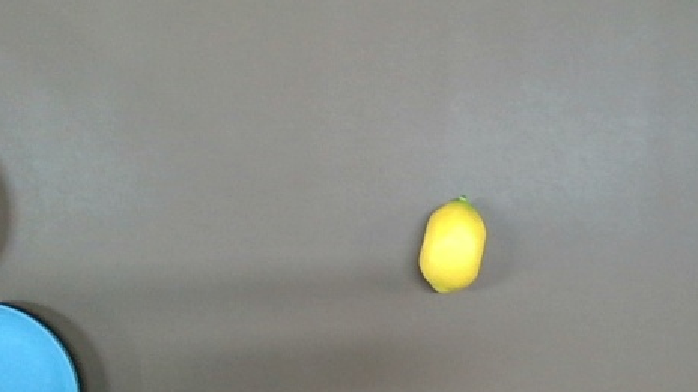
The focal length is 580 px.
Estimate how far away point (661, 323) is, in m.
0.58
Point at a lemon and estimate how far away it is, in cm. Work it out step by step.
Location: (452, 248)
Edge pixels: (442, 291), (464, 197)
Span in the image = √((464 − 442)² + (291 − 197)²) = 97 px
Actual span ≈ 9.1 cm
Depth = focal length × actual span ÷ span in the image = 580 × 9.1 ÷ 97 = 54.4 cm
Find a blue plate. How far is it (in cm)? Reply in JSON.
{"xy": [11, 389], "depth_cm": 60.9}
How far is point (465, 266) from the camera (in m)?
0.54
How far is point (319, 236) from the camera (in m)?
0.59
